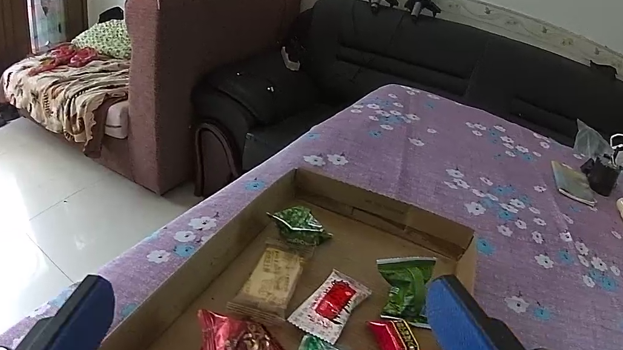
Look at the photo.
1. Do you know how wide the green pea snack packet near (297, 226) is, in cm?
My estimate is 4.0 cm.
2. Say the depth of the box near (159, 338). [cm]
23.7 cm, roughly.
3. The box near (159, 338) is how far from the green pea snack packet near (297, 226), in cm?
About 14.2 cm apart.
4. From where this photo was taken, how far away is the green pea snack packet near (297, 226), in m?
Roughly 0.305 m from the viewpoint.
